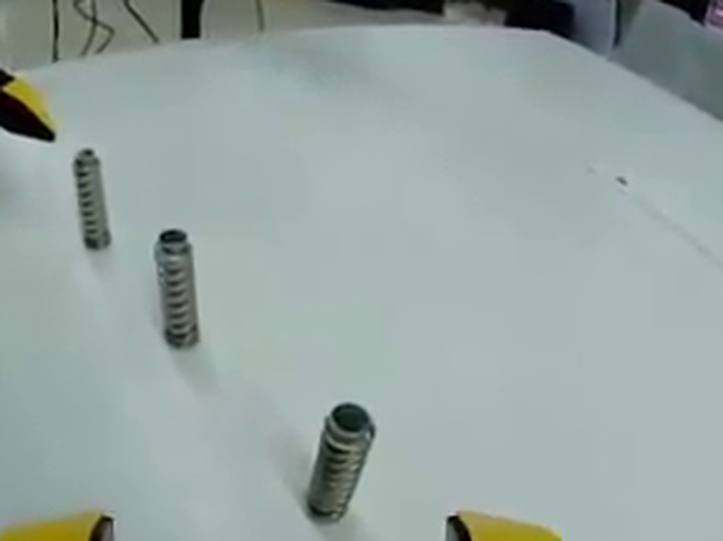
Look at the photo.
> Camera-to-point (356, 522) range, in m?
0.183 meters from the camera.
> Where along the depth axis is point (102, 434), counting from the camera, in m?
I'd say 0.190 meters.
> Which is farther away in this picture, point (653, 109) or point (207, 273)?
It's point (653, 109).
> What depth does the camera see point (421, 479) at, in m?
Depth: 0.202 meters.
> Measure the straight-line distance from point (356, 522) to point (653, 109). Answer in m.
Roughly 0.858 meters in a straight line.
